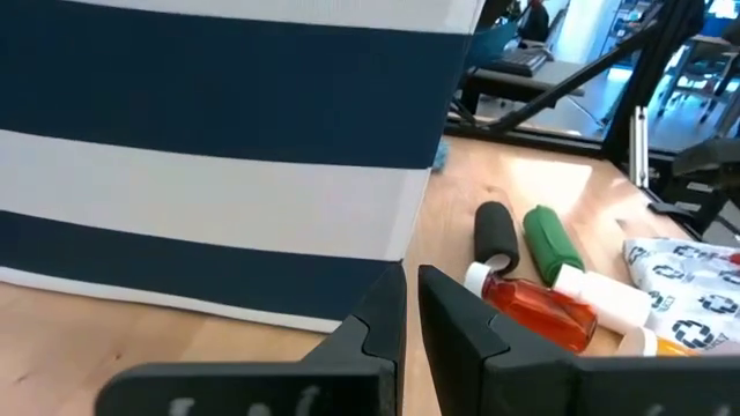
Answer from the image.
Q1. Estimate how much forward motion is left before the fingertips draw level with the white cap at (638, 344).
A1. 11.4 centimeters.

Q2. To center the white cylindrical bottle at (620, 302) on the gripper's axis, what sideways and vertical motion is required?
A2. Right: 19.9 centimeters and down: 12.4 centimeters.

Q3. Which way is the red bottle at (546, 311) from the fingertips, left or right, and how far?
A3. Right: 12.8 centimeters.

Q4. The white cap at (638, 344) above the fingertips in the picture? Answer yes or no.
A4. No.

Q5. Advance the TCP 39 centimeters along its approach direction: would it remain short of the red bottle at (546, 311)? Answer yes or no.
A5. No.

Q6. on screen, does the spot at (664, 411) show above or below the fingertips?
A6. Below.

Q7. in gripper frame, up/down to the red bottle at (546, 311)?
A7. Down: 12.1 centimeters.

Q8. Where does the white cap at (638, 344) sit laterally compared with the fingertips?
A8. Right: 17.3 centimeters.

